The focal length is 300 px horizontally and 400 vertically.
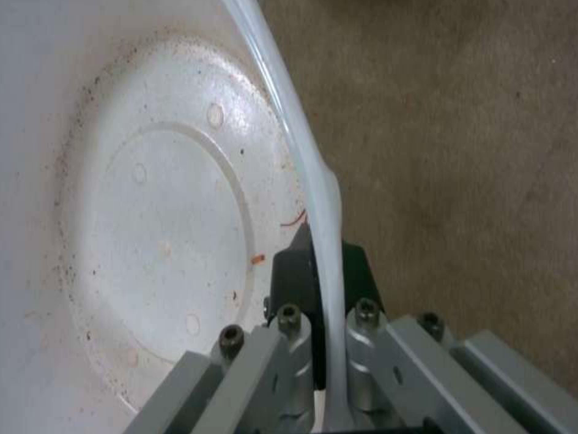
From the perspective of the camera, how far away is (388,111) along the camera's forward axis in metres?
0.668

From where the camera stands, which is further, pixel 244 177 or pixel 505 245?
pixel 505 245

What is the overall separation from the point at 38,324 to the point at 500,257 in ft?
2.490

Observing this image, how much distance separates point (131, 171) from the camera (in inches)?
7.70

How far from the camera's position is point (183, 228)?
18.9 cm

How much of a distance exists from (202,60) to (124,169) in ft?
0.256

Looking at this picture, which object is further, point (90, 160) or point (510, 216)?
point (510, 216)

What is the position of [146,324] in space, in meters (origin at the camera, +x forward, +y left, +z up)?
(0.205, 0.098, -0.056)

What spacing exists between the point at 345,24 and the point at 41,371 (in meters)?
0.679

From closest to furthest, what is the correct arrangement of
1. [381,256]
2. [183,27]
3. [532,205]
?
[183,27]
[532,205]
[381,256]

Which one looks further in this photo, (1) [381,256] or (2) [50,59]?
(1) [381,256]

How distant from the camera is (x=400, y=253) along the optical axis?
0.723 meters

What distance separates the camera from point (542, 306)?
2.072 ft

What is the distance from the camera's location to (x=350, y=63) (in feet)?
2.225

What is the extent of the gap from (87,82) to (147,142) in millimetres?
47

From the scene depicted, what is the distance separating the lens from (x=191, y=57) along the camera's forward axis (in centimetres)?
17.3

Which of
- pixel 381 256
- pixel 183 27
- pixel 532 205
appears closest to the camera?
pixel 183 27

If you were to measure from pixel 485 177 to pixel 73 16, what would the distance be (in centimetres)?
69.4

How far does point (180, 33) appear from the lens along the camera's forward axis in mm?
170

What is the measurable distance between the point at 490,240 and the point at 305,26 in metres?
0.545

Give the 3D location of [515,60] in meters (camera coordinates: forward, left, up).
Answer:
(0.558, -0.425, 0.220)

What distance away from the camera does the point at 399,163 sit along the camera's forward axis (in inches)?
26.83

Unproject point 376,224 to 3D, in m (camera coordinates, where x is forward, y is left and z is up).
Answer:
(0.732, -0.213, -0.014)
